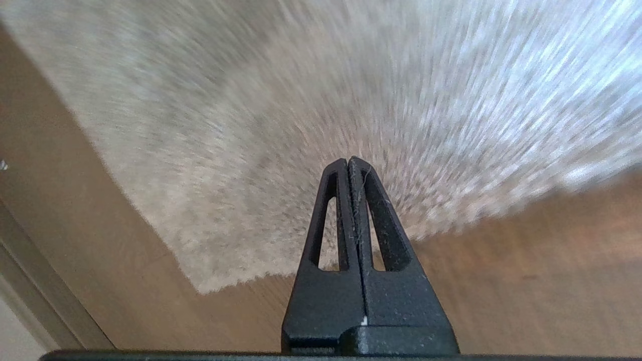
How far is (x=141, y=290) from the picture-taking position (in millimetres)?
432

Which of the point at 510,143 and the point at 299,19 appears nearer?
the point at 510,143

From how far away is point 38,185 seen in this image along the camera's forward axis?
46.0 centimetres

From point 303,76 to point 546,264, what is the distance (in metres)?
0.15

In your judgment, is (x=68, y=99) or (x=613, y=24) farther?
(x=68, y=99)

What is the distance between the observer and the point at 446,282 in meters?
0.19

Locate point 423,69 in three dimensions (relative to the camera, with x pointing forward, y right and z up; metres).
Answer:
(0.134, 0.042, 0.048)

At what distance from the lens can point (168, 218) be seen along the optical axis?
304 mm

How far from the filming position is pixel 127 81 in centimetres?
24.4

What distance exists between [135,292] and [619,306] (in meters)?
0.50

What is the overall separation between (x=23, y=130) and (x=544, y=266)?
1.803 feet

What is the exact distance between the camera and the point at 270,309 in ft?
0.99

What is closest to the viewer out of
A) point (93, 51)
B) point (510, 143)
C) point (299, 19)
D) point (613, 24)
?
point (613, 24)

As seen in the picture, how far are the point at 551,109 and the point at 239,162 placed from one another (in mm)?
176

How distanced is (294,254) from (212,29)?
15.8 cm

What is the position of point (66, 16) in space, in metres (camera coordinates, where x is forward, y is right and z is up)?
(0.246, -0.194, 0.128)

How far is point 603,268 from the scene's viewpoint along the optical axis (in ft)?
0.48

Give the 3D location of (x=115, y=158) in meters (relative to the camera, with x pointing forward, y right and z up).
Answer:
(0.304, -0.195, 0.024)

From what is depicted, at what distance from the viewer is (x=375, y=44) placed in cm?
13.9

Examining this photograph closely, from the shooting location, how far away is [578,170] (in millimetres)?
129

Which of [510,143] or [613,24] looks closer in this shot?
[613,24]

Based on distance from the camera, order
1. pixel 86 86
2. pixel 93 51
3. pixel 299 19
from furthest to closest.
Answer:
pixel 86 86 → pixel 93 51 → pixel 299 19

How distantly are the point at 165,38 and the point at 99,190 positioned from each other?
9.86 inches
